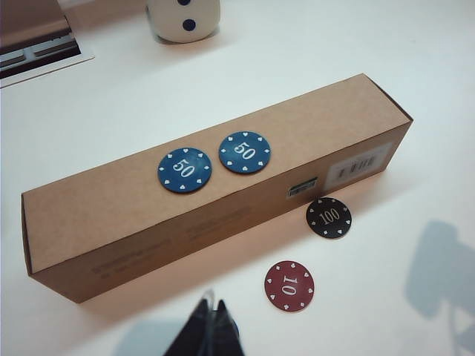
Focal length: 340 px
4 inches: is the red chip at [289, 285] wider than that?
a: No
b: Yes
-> a
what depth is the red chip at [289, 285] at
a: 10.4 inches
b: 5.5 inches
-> a
